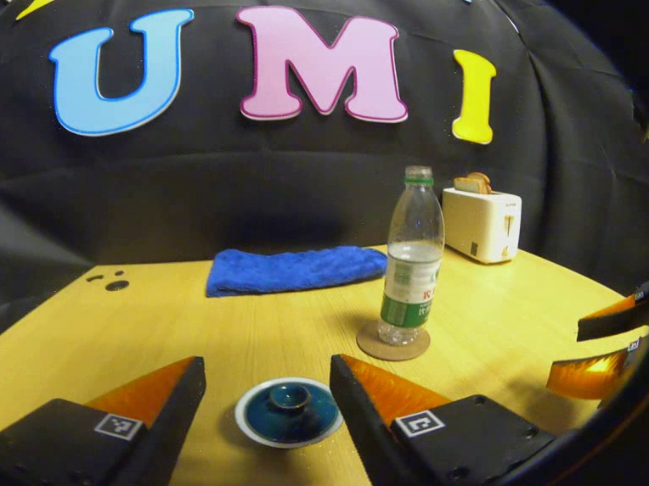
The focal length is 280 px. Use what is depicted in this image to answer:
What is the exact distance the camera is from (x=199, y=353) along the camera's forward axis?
0.907 feet

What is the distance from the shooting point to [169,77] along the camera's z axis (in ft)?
1.186

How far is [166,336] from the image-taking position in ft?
0.988

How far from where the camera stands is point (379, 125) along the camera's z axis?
0.527 m

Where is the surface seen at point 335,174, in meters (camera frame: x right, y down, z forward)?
(0.029, -0.163, 0.553)

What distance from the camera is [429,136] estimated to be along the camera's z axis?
0.569 meters

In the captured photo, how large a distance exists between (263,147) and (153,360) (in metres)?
0.459

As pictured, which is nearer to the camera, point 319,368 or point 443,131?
point 319,368

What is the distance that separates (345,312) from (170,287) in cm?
33.6

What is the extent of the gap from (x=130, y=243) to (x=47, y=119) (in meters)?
0.411

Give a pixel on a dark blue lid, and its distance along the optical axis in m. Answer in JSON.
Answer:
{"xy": [289, 410], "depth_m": 0.153}

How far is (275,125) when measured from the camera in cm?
47.4

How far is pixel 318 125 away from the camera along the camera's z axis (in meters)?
0.496

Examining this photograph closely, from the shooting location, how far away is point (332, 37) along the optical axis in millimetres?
404

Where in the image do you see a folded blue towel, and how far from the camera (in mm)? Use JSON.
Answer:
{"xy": [293, 269], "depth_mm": 525}

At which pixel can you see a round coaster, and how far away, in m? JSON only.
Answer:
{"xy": [393, 354], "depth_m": 0.284}

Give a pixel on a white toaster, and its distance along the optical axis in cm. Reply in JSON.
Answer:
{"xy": [482, 221], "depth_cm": 52.0}

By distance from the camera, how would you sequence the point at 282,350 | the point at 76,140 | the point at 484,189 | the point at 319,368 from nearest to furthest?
the point at 319,368, the point at 282,350, the point at 76,140, the point at 484,189

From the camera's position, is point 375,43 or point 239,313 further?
point 375,43

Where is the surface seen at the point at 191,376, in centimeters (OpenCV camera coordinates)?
(-6.6, 8.3, 11.5)

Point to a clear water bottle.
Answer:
(413, 258)

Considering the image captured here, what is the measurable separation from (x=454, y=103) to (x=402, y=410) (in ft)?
2.394
